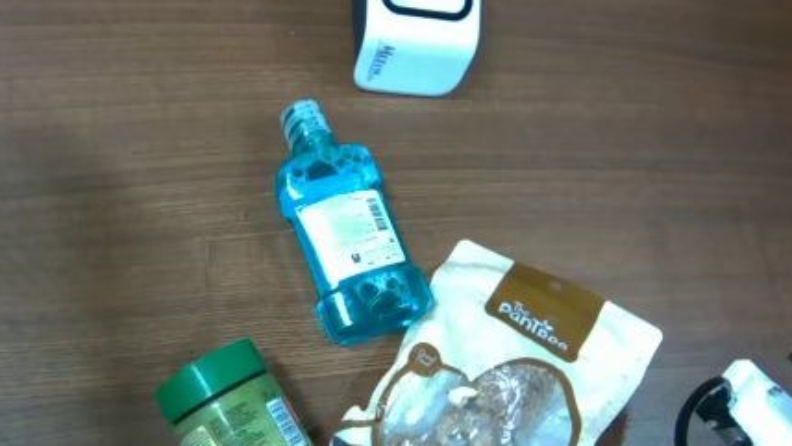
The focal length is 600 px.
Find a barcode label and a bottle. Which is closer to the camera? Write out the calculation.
Barcode label: at (291, 430), depth: about 34.1 cm
Bottle: at (372, 287), depth: about 40.0 cm
Compare the depths: 34.1 < 40.0
Closer to the camera: barcode label
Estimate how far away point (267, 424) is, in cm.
33.2
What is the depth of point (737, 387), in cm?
35.9
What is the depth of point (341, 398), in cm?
41.0
